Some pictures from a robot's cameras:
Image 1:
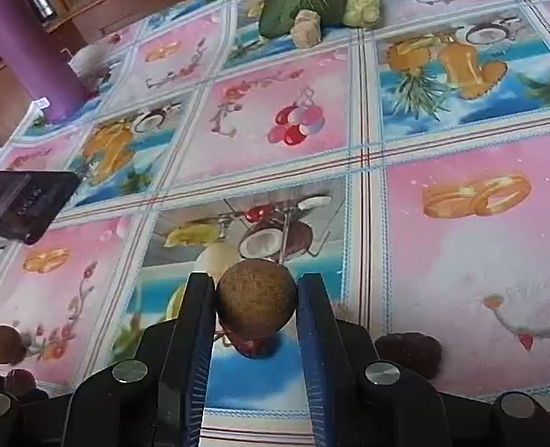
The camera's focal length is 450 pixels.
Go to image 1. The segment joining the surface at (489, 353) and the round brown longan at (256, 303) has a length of 3.8 inches.
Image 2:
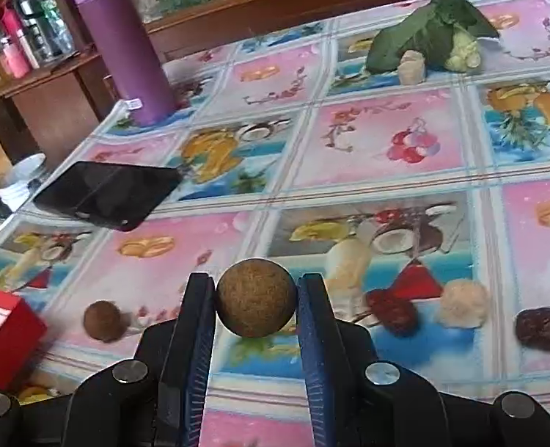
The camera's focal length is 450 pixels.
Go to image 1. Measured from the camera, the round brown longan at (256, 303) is 4.6 inches away.
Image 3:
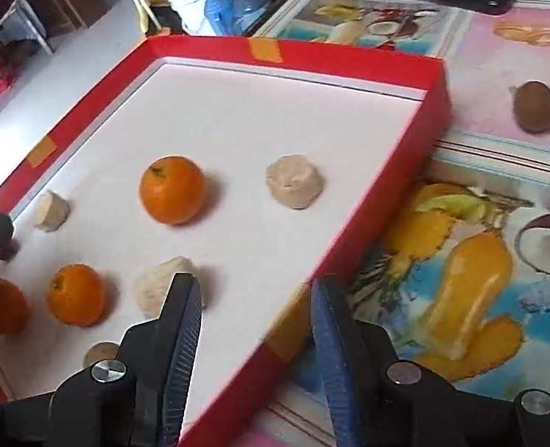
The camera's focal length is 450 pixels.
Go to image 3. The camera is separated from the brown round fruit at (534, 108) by 7.3 inches.
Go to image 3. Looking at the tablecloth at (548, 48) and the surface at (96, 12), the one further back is the surface at (96, 12).
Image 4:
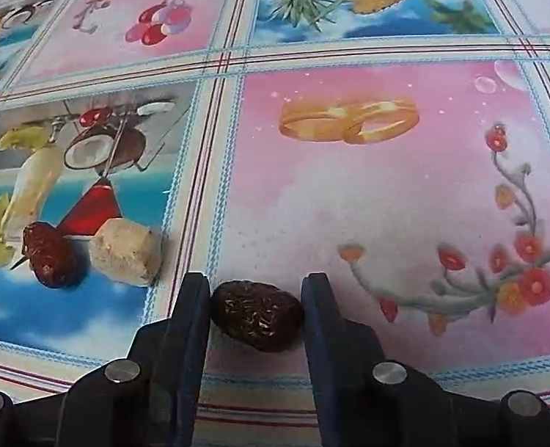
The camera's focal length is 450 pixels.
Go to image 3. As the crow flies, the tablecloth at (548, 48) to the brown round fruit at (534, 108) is 3.0 inches.
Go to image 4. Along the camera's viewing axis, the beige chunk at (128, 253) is 5.3 inches out.
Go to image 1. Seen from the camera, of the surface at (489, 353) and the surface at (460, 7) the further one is the surface at (460, 7).
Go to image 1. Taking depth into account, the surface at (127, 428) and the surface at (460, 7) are 14.5 inches apart.
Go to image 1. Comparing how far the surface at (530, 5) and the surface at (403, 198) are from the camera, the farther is the surface at (530, 5).
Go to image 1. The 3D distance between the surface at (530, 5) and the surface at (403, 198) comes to 8.5 inches.
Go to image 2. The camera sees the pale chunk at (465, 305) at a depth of 7.3 inches.
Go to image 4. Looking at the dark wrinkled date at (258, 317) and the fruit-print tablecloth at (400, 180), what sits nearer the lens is the dark wrinkled date.
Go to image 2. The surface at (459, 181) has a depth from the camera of 10.6 inches.
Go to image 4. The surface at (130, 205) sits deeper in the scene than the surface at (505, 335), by 1.9 inches.
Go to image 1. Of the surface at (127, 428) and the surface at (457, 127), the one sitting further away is the surface at (457, 127).
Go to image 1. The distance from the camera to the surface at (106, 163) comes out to 14.5 inches.
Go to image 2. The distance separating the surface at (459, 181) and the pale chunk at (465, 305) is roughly 4.3 inches.
